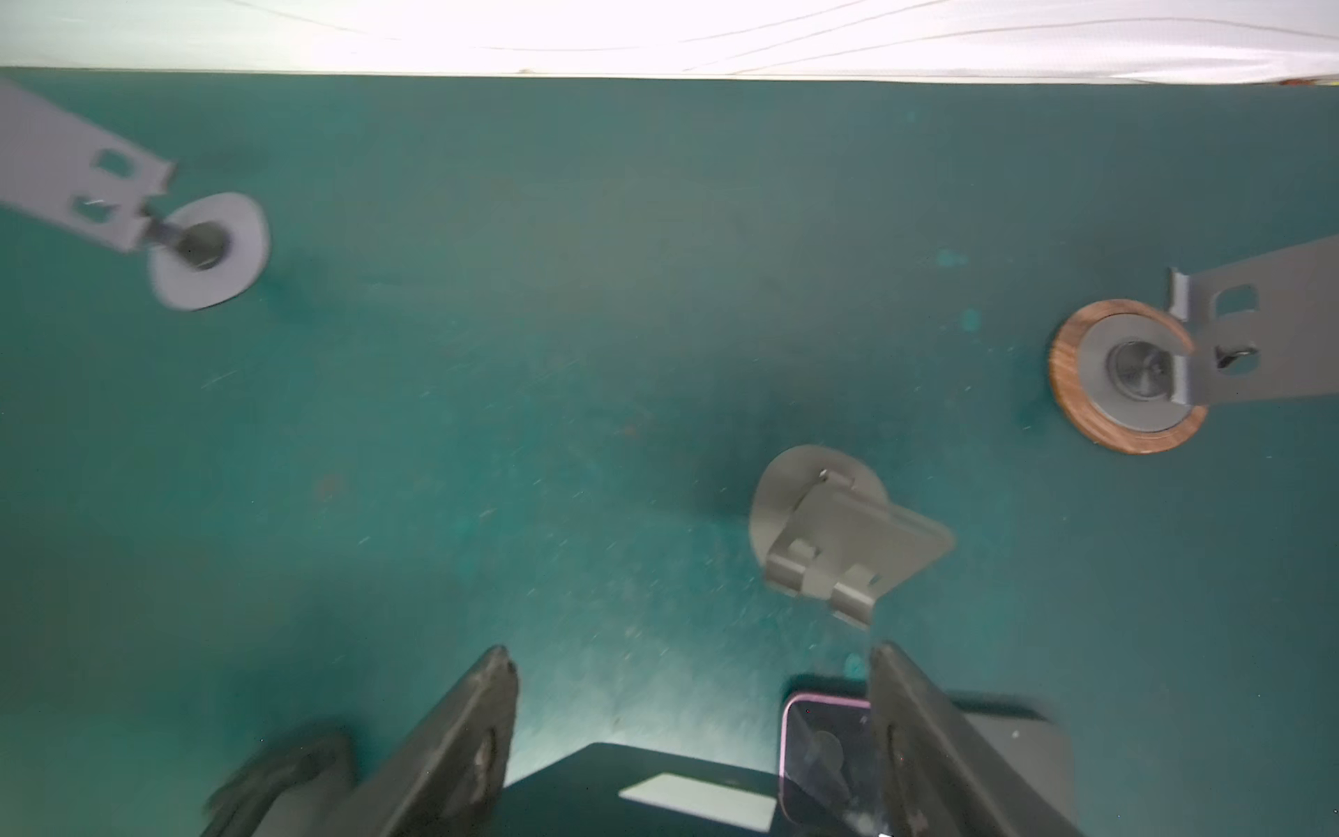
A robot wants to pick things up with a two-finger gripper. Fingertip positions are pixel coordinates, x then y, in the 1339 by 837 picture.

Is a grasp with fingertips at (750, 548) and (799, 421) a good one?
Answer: No

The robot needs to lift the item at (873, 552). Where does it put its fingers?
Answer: [[776, 496], [937, 568]]

